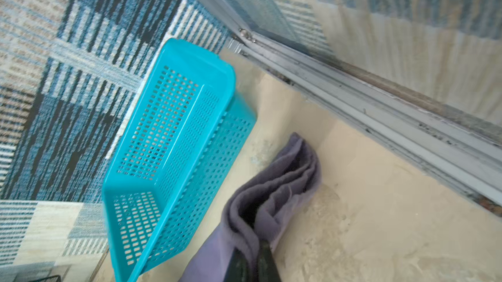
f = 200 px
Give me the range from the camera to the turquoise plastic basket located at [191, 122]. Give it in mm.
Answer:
460 millimetres.
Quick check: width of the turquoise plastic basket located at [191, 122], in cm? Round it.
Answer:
35 centimetres.
